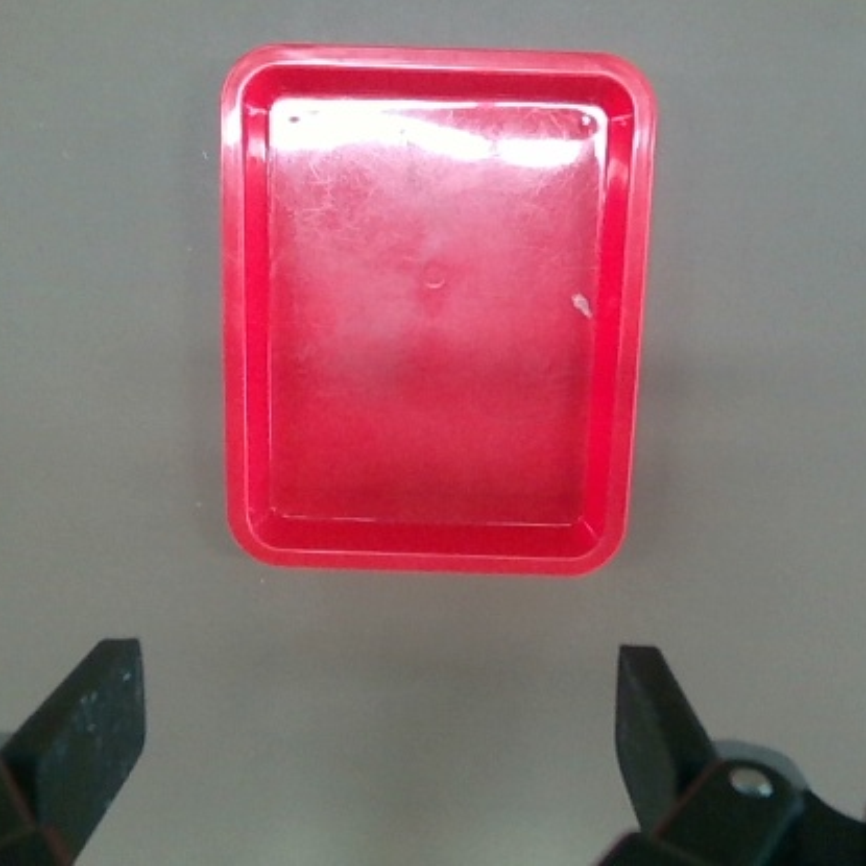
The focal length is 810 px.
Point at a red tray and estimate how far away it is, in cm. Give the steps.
Position in the image: (439, 209)
Opposite edges: (426, 568), (440, 51)
Apparent size = sqrt((440 - 426)^2 + (568 - 51)^2) = 517 px
Real size ≈ 32.8 cm
Distance = focal length * real size / apparent size = 810 * 32.8 / 517 = 51.4 cm
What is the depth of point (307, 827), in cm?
61.0
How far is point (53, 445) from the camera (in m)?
0.558
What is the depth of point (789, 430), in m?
0.549
